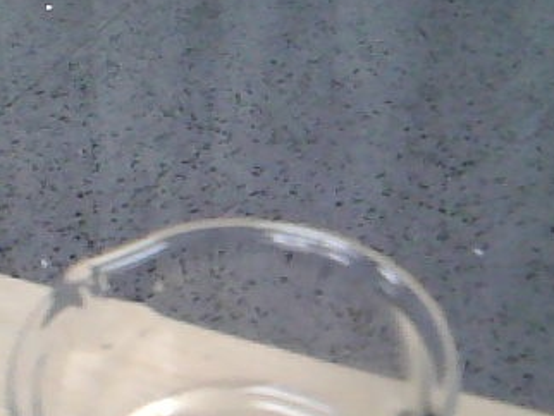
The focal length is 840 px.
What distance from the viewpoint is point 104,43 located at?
1.171 feet

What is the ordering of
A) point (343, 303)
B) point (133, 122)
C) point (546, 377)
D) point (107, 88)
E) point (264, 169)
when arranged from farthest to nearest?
point (107, 88) > point (133, 122) > point (264, 169) > point (546, 377) > point (343, 303)

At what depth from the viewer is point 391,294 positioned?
9.4cm

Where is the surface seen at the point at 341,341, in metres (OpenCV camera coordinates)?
(0.007, 0.015, 0.096)

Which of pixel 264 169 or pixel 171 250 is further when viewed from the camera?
pixel 264 169

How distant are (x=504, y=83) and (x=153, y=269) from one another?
9.35 inches

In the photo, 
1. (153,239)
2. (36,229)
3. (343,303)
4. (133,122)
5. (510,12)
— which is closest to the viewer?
(343,303)

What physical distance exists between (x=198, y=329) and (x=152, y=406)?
1.1cm

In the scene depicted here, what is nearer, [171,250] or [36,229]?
[171,250]

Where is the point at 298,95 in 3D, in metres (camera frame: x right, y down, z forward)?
(0.008, -0.041, 0.316)

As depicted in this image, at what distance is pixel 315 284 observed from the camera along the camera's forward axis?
9.1cm

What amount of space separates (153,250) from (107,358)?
19 millimetres

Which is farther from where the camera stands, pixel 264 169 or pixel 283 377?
pixel 264 169

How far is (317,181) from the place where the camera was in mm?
267

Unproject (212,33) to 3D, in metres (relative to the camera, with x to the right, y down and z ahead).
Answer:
(-0.028, -0.075, 0.364)

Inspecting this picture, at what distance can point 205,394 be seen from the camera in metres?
0.097

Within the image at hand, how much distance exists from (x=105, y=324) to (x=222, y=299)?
0.015 metres

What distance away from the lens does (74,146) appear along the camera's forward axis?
28.5 centimetres

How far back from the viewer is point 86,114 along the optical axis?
12.01 inches

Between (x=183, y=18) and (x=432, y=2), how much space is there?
111 millimetres

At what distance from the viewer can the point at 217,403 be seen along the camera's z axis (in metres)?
0.096

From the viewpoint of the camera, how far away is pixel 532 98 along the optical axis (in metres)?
0.311

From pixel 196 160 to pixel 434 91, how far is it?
96mm
